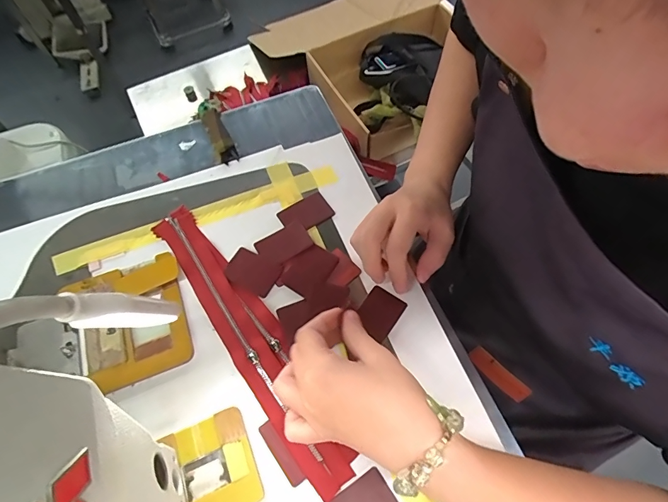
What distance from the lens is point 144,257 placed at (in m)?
0.405

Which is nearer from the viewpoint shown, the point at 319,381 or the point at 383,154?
the point at 319,381

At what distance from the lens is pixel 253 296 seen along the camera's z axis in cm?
38.2

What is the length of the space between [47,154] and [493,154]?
26.52 inches

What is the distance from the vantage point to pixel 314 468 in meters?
0.311

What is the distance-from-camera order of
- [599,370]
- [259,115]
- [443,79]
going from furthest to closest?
[259,115] > [443,79] > [599,370]

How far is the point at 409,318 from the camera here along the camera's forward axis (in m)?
0.373

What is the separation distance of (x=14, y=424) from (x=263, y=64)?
1.113 m

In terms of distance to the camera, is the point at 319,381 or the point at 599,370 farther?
the point at 599,370

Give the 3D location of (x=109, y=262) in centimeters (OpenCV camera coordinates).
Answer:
(-22.0, 1.1, 40.5)

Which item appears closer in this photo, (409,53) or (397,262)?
(397,262)

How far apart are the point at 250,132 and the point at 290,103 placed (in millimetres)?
62

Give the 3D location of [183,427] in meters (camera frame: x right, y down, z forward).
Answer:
(-0.120, 0.140, 0.329)

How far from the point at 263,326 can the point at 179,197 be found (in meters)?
0.179

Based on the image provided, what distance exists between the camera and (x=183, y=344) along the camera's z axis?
13.62 inches

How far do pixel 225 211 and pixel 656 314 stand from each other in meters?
0.366

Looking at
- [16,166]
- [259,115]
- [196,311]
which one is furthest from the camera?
[16,166]

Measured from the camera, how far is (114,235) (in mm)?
418

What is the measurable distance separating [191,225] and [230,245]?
1.93 inches

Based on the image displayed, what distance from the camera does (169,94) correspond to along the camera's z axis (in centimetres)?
99.5

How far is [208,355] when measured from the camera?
1.189 ft

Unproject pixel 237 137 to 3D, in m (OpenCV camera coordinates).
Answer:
(-0.120, -0.141, 0.515)

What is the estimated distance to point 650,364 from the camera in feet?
0.809
